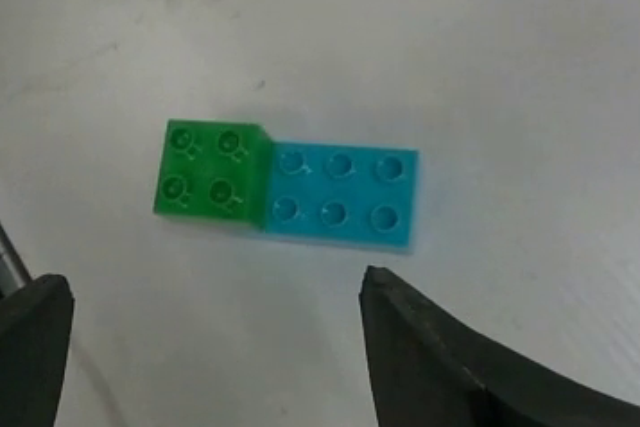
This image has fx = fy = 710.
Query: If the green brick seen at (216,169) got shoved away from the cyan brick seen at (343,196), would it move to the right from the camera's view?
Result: no
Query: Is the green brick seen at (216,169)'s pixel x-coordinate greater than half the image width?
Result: no
